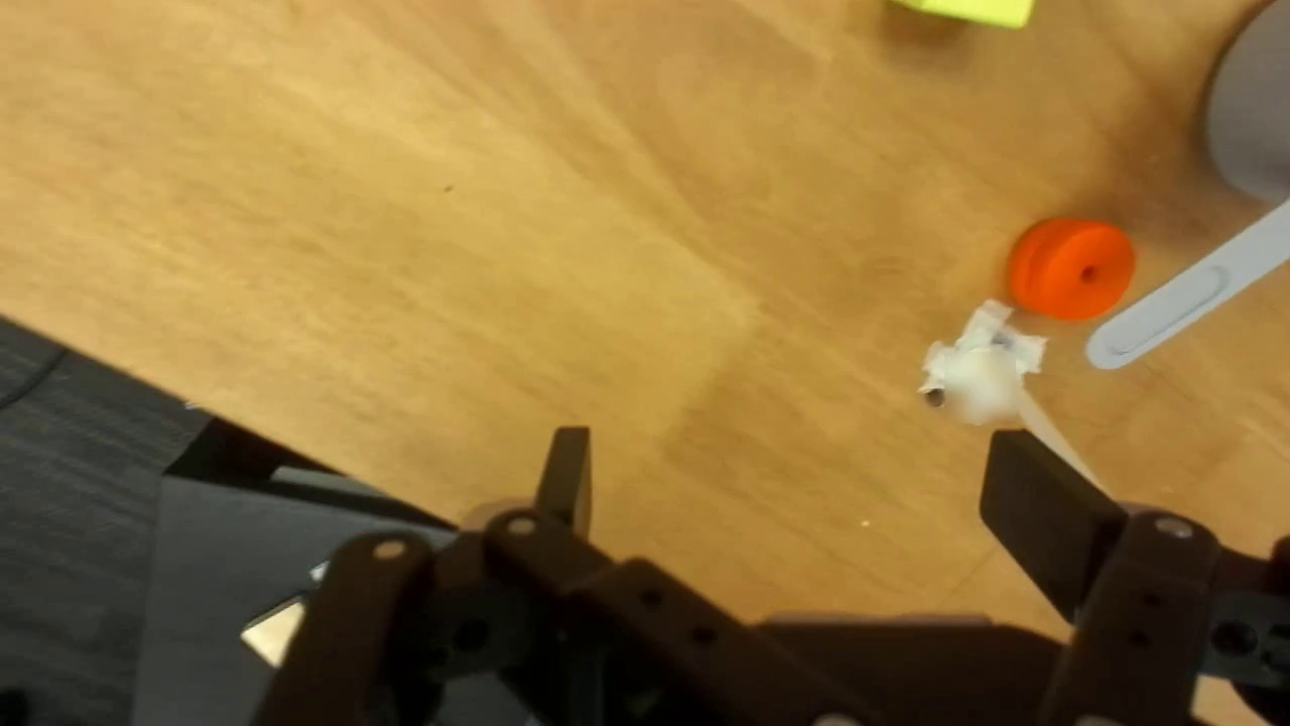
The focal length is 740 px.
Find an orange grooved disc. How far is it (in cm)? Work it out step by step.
Position in the image: (1073, 271)
Edge pixels: (1061, 321), (1078, 219)
Size in the image = √((1078 - 1061)² + (321 - 219)²) = 103 px
Physical size ≈ 3.7 cm
Distance from the camera = focal length · physical size / size in the image = 740 · 3.7 / 103 = 26.6 cm
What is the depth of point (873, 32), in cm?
24.3
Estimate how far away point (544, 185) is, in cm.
24.6
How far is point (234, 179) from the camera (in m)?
0.231
